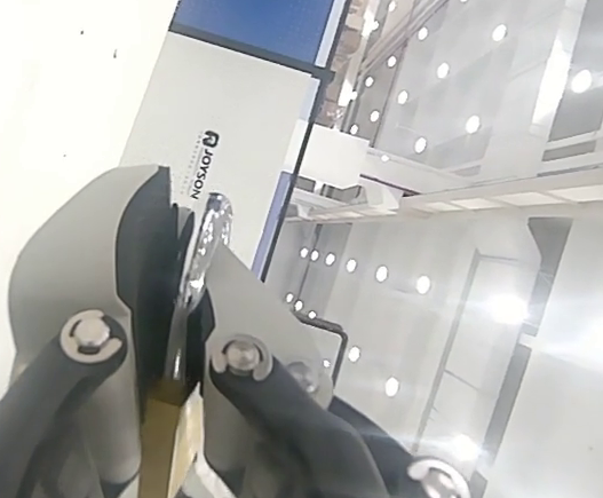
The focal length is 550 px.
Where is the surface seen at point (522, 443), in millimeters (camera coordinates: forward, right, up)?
(5941, 2138, -1910)

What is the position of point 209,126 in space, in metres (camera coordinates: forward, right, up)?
(3.138, -0.525, 0.714)

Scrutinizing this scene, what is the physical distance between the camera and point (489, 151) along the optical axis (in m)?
6.91

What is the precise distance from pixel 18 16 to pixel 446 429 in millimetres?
7098

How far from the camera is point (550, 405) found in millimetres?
5765

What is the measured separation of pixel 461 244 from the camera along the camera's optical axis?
7.32 meters

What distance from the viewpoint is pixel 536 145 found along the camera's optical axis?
6478 mm

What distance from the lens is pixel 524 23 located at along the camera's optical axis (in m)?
6.51

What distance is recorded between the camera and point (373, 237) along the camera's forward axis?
868.0 cm

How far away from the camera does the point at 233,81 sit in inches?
123.95

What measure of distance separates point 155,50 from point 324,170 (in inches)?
269.59

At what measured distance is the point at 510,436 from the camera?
19.848 feet

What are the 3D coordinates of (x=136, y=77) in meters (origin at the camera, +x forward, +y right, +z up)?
(0.559, -0.174, 0.184)

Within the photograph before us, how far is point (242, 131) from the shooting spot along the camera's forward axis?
124.53 inches

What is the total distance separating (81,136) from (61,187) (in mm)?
46

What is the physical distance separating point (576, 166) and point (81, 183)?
6288 mm
